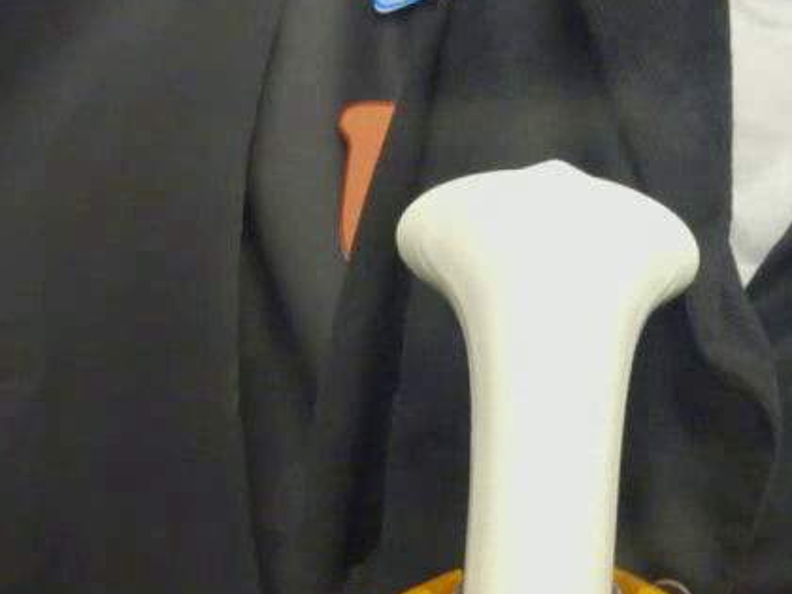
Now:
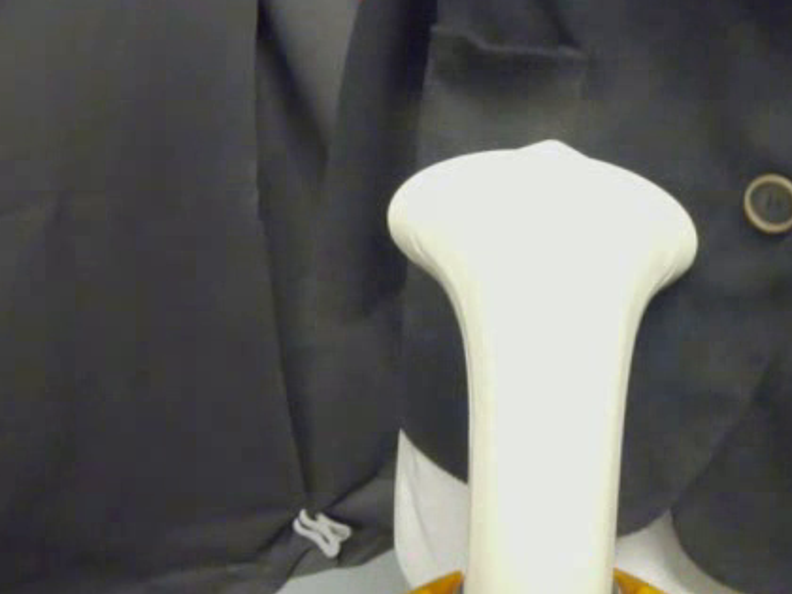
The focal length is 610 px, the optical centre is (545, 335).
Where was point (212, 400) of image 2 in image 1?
[187, 564]
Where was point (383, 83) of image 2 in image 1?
[351, 418]
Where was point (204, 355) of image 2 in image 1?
[182, 525]
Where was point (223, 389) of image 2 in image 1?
[198, 555]
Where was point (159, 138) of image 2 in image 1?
[147, 326]
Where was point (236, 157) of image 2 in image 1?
[221, 349]
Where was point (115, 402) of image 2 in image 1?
[96, 556]
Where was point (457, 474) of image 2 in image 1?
out of view
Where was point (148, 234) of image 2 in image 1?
[134, 415]
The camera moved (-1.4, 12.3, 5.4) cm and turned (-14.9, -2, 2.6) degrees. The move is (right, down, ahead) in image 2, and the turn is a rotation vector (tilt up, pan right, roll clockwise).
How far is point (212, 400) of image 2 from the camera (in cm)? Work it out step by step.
Match in image 1: (187, 564)
Lens distortion: too large to triangulate
Estimated depth ≈ 91.5 cm
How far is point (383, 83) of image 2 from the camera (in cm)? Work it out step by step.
Match in image 1: (351, 418)
Lens distortion: too large to triangulate
Estimated depth ≈ 28.6 cm
